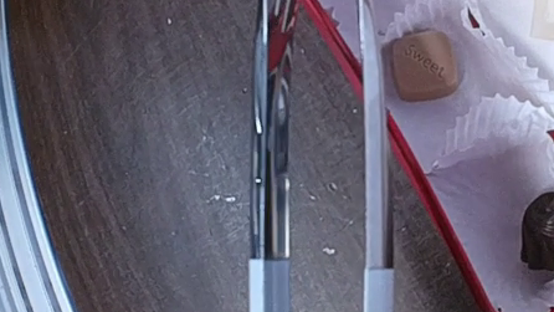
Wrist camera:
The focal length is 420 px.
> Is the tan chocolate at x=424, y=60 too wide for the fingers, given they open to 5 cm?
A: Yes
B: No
B
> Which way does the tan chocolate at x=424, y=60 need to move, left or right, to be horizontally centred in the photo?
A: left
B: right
A
